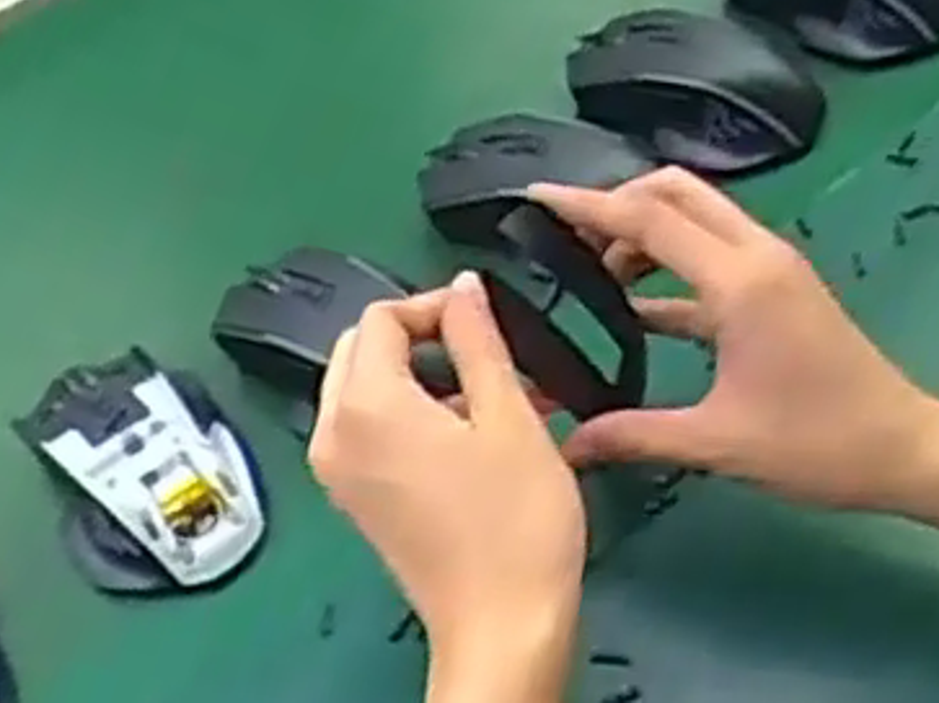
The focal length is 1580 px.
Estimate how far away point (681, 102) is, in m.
0.701
